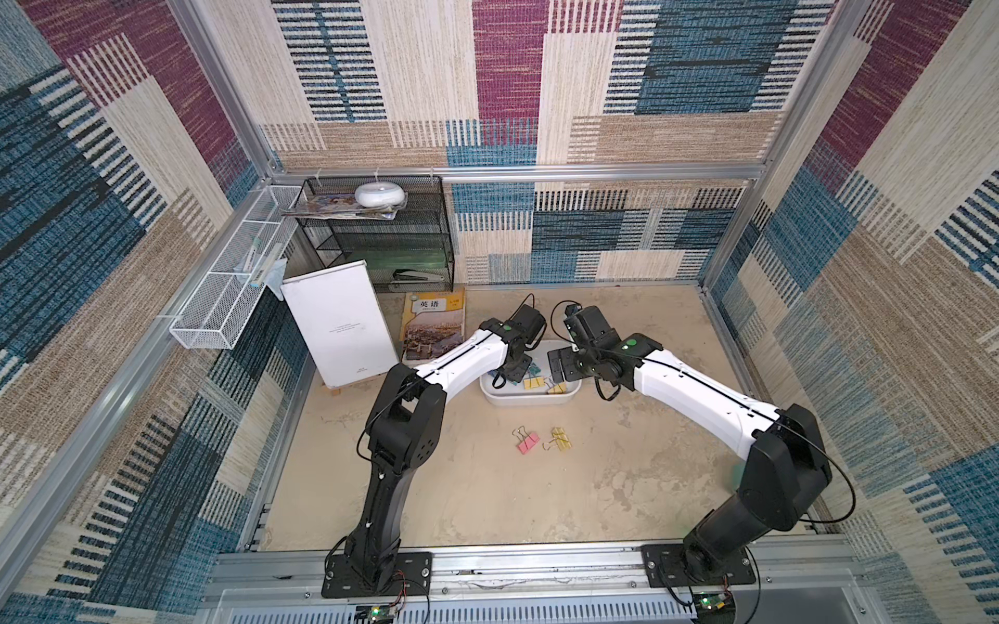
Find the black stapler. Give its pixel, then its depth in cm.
(403, 273), 112.4 cm
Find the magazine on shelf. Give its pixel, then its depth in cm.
(345, 206), 91.7 cm
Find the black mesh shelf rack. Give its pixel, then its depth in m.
(409, 252), 1.115 m
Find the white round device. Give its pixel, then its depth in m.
(380, 195), 0.877 m
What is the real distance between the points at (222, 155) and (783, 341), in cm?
131.1
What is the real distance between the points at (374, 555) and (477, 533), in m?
0.233
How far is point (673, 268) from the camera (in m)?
1.234
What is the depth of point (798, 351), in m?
0.895
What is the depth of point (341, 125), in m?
0.873
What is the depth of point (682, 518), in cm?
81.4
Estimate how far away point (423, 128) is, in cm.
88.0
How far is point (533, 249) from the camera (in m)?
1.175
